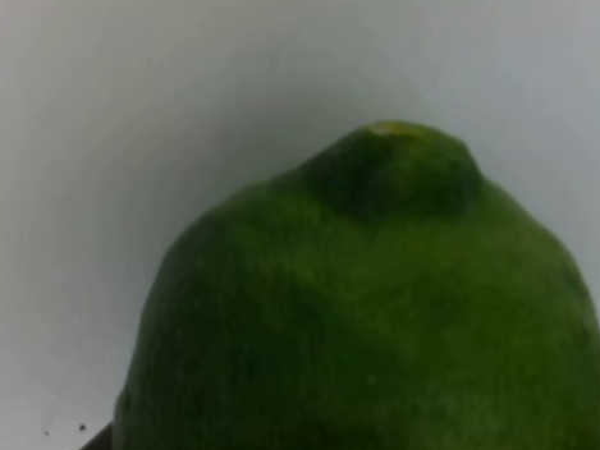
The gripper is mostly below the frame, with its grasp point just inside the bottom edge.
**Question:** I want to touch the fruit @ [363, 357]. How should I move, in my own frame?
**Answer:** 0.2 cm to the left, 3.9 cm up, 4.1 cm back

